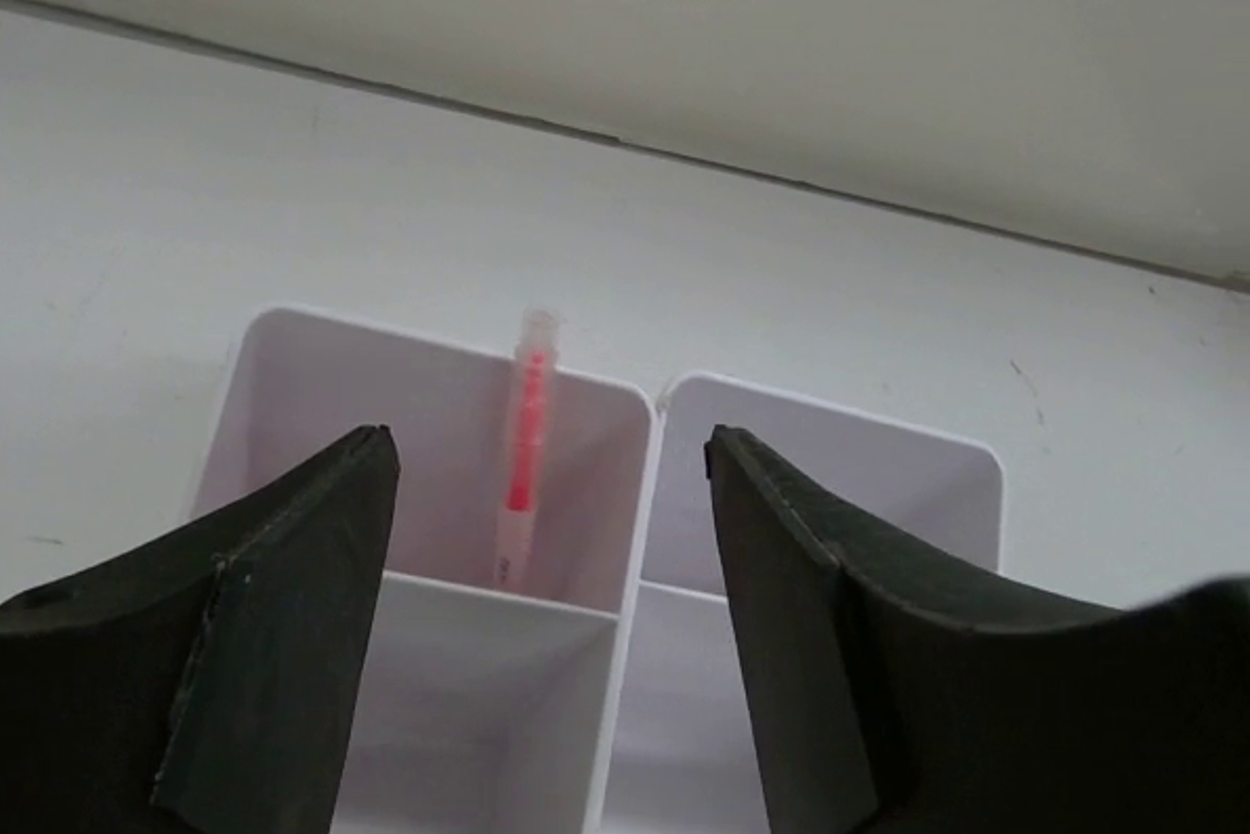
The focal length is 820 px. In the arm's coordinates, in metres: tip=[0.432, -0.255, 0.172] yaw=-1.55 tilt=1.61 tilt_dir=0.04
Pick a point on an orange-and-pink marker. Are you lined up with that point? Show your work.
Orange-and-pink marker: pixel (532, 377)
Where the gripper would land if it went straight down: (424, 713)
Offset right in the picture ≈ 0.001 m
Offset up in the picture ≈ 0.035 m
Picture right, in the arm's axes = (cos(yaw), sin(yaw)) = (cos(-1.55), sin(-1.55)) = (0.021, -1.000)
Picture up, in the arm's axes = (-sin(yaw), cos(yaw)) = (1.000, 0.021)
Move = offset right × picture right + offset up × picture up = 0.001 × (0.021, -1.000) + 0.035 × (1.000, 0.021) = (0.035, 0.000) m
Target = tip + move = (0.432, -0.255) + (0.035, 0.000) = (0.467, -0.255) m
Length of the move = √(0.035² + 0.000²) = 0.035 m
Lined up (within 0.02 m)? 0.035 ≥ 0.02, so no
